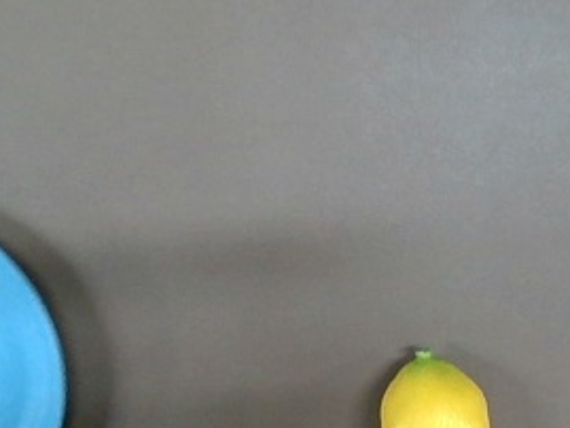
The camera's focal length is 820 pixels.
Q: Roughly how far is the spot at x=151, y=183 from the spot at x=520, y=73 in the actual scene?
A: 0.212 m
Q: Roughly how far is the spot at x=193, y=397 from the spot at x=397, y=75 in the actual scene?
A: 0.216 m
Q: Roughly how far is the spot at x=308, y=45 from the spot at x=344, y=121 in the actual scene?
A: 0.045 m
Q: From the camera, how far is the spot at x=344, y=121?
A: 0.458 m
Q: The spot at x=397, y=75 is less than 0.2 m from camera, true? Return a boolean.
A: false
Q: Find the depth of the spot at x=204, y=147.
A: 0.470 m
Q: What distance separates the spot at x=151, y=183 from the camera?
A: 0.475 m
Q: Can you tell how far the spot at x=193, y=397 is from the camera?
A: 0.479 m
